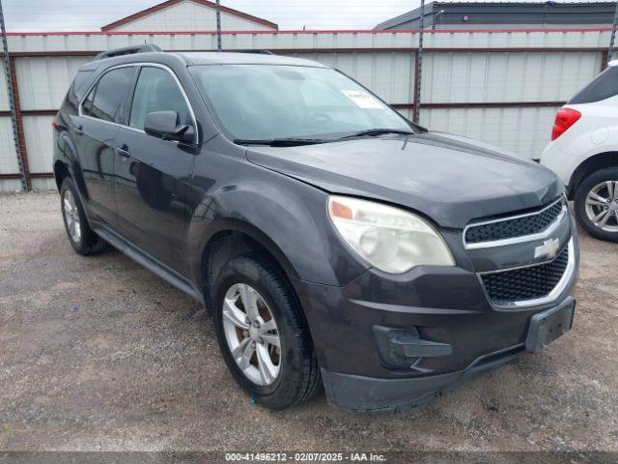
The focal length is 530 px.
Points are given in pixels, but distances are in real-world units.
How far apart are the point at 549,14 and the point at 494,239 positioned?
56.6ft

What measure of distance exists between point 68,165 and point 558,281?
13.2ft

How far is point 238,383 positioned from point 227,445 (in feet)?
1.26

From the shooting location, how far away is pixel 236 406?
8.64 ft

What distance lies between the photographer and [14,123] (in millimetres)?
8953

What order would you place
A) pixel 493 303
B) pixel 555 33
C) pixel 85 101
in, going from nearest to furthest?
pixel 493 303 → pixel 85 101 → pixel 555 33

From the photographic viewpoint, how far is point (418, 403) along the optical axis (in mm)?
2139

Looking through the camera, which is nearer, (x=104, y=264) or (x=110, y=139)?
(x=110, y=139)

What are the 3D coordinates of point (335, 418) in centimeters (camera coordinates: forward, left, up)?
(253, -13, -89)

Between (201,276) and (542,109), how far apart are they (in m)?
8.95

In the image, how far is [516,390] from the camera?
275 cm

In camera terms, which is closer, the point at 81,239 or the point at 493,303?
the point at 493,303

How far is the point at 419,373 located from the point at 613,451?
993 mm

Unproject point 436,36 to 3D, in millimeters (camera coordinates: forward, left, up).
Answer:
(9391, -2262, 3457)

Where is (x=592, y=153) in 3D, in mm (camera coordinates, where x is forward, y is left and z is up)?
(5105, -2724, 756)

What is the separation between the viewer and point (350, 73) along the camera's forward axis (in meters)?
9.52

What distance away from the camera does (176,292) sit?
162 inches

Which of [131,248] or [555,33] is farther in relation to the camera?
[555,33]

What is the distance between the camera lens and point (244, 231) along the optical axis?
7.82 ft

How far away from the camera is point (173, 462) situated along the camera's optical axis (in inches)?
88.5

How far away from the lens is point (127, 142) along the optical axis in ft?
11.5

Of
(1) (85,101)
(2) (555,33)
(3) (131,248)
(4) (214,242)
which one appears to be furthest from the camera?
(2) (555,33)

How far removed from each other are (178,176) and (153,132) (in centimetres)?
28
